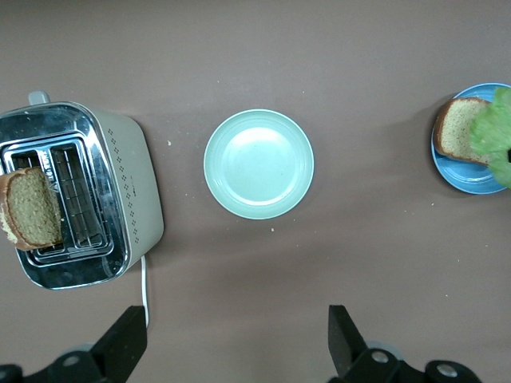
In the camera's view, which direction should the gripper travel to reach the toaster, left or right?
Left.
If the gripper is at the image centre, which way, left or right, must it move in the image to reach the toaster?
Left.
